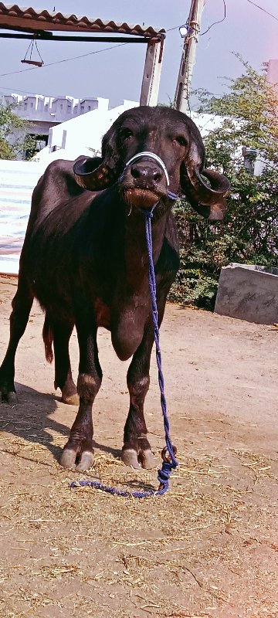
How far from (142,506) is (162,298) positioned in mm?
1352

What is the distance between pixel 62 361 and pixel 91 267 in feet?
5.76

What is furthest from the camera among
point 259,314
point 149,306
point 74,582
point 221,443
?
point 259,314

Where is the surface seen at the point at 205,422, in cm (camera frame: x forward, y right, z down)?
(627, 53, 90)

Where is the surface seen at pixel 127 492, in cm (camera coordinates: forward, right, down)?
(445, -6, 104)

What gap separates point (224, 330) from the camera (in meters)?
10.4

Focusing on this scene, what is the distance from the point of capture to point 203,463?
5.20 m

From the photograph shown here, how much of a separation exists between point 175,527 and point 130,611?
955mm

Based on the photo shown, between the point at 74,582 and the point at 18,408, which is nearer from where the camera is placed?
the point at 74,582

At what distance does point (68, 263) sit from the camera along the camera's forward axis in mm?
5184

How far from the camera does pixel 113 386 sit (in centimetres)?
707

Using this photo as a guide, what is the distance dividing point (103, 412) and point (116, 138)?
8.12 feet

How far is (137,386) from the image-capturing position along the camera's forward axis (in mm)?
5074

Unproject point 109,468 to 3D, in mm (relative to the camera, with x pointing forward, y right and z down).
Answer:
(4852, -184, 985)

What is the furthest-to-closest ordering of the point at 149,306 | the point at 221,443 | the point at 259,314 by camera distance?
the point at 259,314 → the point at 221,443 → the point at 149,306

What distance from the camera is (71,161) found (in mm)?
6676

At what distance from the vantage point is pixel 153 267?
4.44 m

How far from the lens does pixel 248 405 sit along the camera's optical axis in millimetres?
6938

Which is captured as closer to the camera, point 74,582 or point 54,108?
point 74,582

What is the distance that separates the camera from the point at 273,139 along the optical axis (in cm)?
1273

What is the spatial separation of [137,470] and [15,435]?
0.98 meters

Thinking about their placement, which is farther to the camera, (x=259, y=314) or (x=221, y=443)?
(x=259, y=314)

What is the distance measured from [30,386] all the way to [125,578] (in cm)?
360
